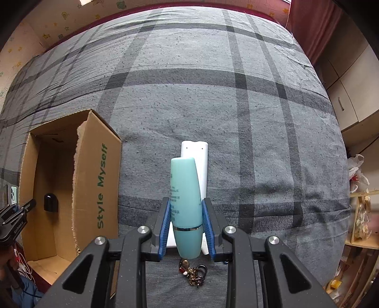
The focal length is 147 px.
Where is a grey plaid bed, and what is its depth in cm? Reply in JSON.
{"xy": [237, 118], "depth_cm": 26.4}
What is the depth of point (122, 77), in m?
0.297
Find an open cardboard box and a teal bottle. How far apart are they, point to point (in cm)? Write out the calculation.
Open cardboard box: at (95, 180), depth ≈ 17.2 cm
Teal bottle: at (185, 204), depth ≈ 10.4 cm
Offset across the image ≈ 12.6 cm
Depth offset = 17.2 - 10.4 = 6.8 cm
Straight-line distance = √(offset across the image² + depth offset²) = √(12.6² + 6.8²) = 14.3 cm
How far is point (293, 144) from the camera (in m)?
0.246
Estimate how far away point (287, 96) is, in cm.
27.5
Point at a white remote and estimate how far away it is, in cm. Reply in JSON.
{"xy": [201, 161], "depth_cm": 23.7}
